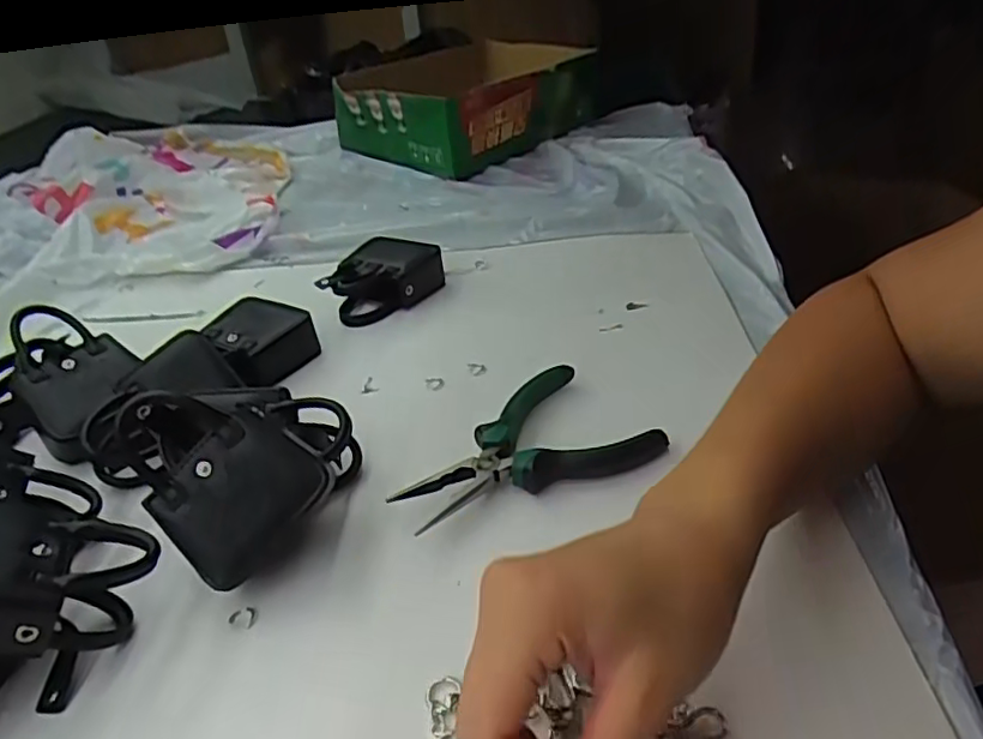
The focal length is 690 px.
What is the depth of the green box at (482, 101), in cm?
91.6
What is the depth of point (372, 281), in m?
0.569
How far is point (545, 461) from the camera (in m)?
0.397
